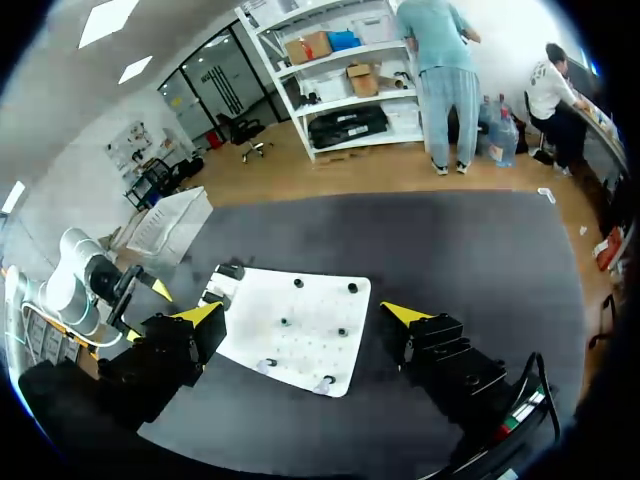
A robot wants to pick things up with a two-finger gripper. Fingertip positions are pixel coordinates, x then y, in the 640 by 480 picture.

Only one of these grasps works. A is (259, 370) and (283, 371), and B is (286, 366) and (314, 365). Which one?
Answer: A

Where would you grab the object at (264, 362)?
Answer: [[259, 373], [285, 366]]

